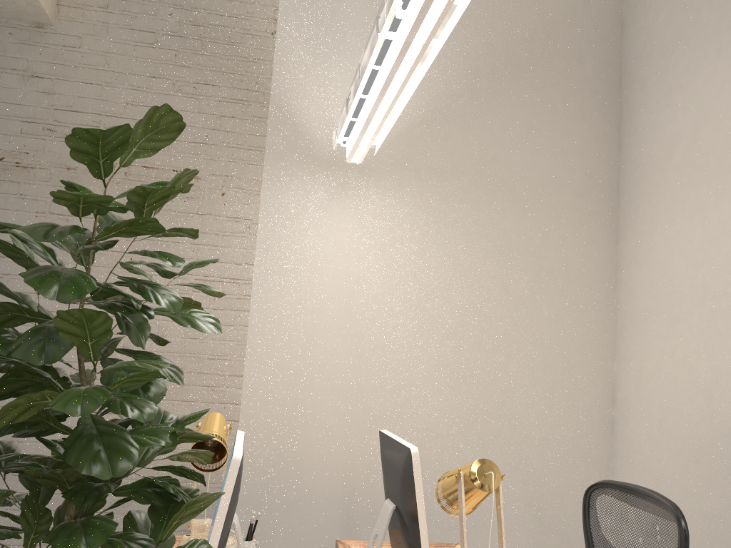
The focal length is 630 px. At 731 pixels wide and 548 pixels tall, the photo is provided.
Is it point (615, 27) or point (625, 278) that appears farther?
point (615, 27)

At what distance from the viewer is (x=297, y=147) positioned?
3.27 meters

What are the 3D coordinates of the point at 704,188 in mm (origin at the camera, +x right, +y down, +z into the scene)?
(1539, -435, 2876)

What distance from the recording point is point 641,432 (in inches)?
125

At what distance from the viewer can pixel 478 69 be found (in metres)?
3.50

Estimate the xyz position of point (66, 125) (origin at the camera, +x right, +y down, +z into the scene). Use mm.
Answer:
(-1456, -768, 3077)

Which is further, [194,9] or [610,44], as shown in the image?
[610,44]

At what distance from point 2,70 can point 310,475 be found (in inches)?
97.0

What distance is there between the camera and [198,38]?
3.24 metres

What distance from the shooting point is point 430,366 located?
10.7 ft

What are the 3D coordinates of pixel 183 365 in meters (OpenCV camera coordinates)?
(-0.88, 0.40, 3.05)

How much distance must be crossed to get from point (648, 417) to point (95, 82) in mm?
3190

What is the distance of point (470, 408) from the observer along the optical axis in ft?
10.8

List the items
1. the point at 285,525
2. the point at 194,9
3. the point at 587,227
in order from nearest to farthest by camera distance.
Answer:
the point at 285,525 < the point at 194,9 < the point at 587,227

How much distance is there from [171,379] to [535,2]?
3427 millimetres

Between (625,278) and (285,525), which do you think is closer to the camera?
(285,525)

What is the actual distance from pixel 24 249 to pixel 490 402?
8.85 ft

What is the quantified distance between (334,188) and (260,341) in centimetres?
87

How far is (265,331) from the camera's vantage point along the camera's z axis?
3.14 meters

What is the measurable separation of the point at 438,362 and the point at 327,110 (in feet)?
4.73

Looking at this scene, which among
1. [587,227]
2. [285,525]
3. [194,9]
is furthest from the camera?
[587,227]

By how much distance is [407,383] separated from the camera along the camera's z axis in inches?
127

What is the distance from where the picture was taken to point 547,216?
3.48 m
